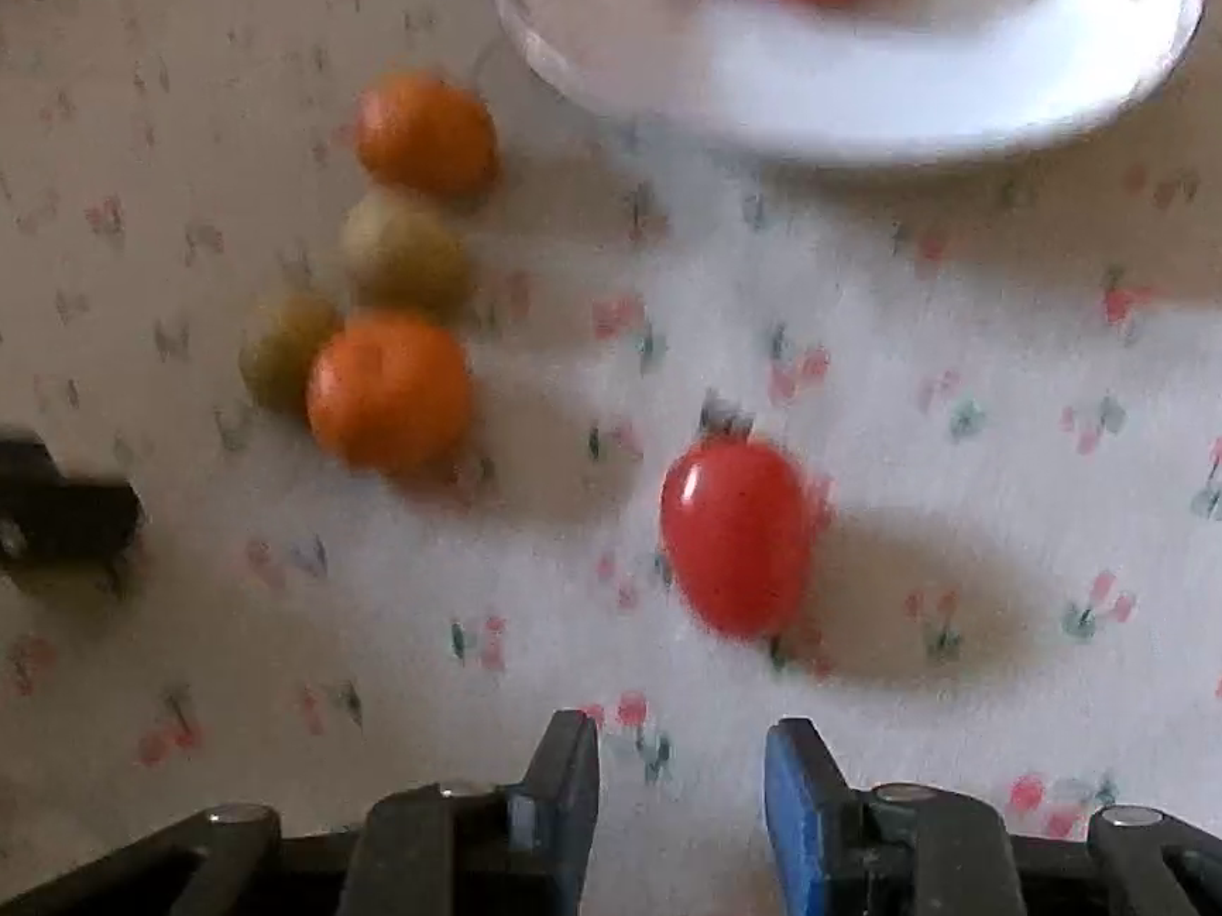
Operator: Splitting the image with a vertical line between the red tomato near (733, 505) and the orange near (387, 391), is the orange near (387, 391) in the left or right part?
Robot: left
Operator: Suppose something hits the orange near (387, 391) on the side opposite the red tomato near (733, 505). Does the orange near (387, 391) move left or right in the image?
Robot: right
